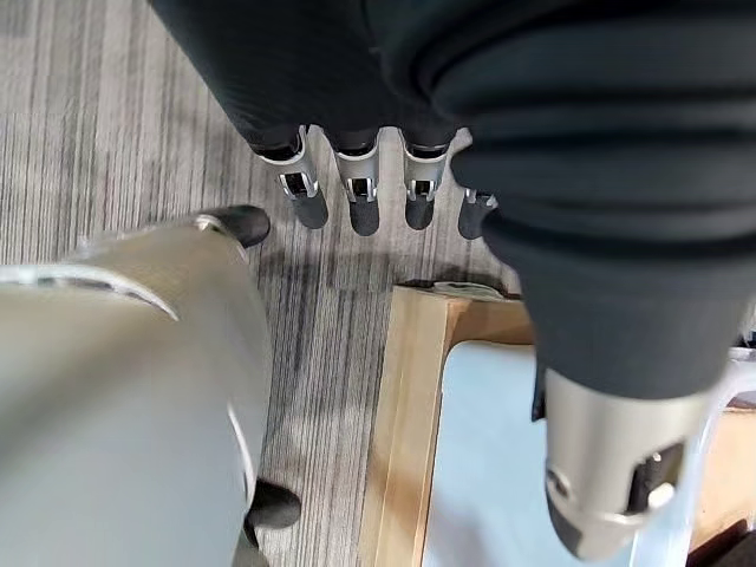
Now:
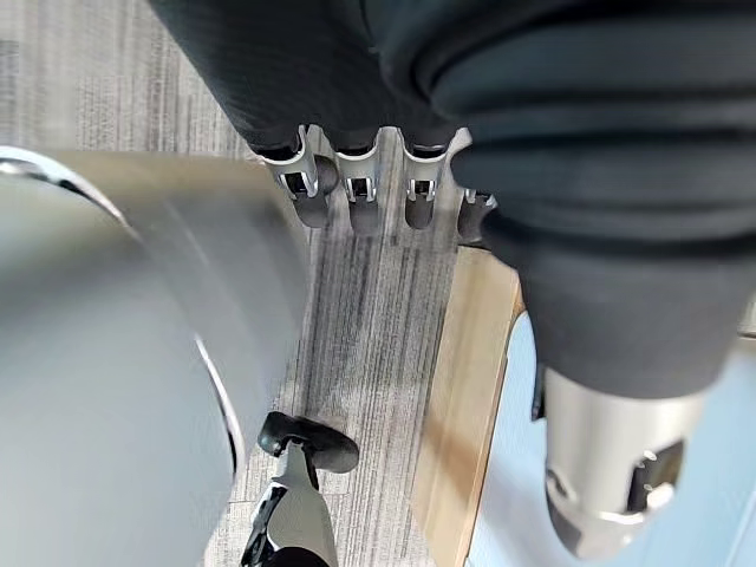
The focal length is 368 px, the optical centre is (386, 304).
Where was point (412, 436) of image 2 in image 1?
[357, 481]
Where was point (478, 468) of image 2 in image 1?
[422, 506]
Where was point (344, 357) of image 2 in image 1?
[281, 405]
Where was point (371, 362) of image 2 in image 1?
[311, 407]
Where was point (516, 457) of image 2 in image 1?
[456, 491]
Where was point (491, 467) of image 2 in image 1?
[434, 504]
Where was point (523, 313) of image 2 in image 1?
[455, 346]
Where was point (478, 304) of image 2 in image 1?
[413, 341]
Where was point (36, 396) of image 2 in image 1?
out of view
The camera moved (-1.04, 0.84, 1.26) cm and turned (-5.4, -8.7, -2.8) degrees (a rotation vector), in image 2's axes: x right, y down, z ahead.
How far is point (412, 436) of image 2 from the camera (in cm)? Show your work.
Same point in image 1: (357, 481)
Lens distortion: small
Corrected for the turn = (357, 481) rotated by (5.4, 8.7, 2.8) degrees = (406, 439)
Parallax in x = 406 − 412 = -6 px, too small to triangulate
Depth by eye ≈ 67.3 cm
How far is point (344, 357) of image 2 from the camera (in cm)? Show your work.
Same point in image 1: (281, 405)
Lens distortion: small
Corrected for the turn = (281, 405) rotated by (5.4, 8.7, 2.8) degrees = (337, 362)
Parallax in x = 337 − 344 = -7 px, too small to triangulate
Depth by eye ≈ 61.7 cm
